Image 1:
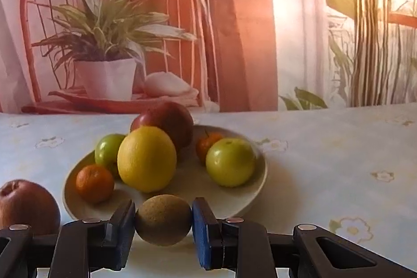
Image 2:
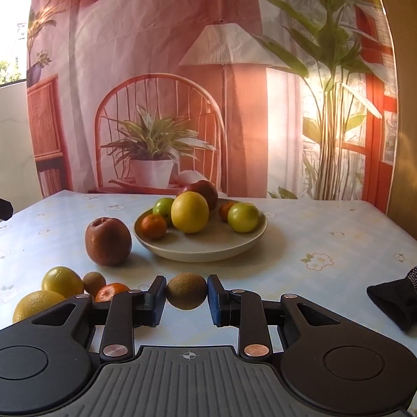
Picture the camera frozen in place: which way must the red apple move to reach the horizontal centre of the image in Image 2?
right
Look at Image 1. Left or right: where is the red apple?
left
